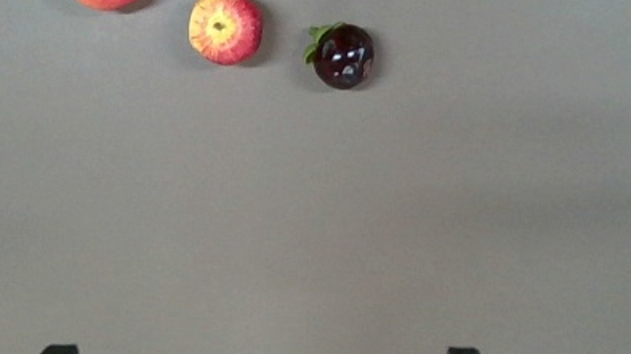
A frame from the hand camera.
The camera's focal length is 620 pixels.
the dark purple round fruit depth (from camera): 0.569 m.
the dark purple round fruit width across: 0.063 m.
